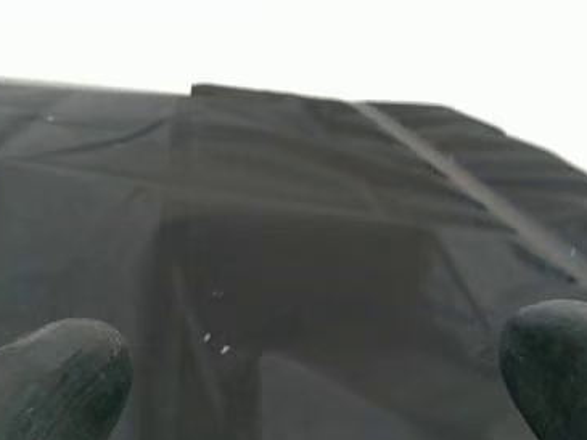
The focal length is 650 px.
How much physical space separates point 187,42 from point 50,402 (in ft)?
1.912

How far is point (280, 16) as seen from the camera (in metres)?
0.628

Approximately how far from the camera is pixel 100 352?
83 millimetres

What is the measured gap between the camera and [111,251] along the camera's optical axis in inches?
11.13

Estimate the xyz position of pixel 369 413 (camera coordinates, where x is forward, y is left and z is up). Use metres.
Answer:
(0.202, -0.024, -0.061)

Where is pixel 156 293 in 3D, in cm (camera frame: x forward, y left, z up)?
(25.6, 5.5, -2.9)

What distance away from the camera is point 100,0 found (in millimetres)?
592

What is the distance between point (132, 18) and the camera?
60.2cm

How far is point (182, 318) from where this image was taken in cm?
24.1

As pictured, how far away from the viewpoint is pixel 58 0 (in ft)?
1.918

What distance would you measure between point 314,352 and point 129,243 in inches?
4.26

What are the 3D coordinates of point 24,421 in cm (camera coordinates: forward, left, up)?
(6.6, 2.8, -2.1)

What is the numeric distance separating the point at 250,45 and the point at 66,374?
584mm

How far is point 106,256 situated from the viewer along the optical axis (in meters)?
0.279

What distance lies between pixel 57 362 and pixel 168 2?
1.892ft

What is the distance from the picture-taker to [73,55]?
60.0 cm

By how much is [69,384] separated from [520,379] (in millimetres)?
63
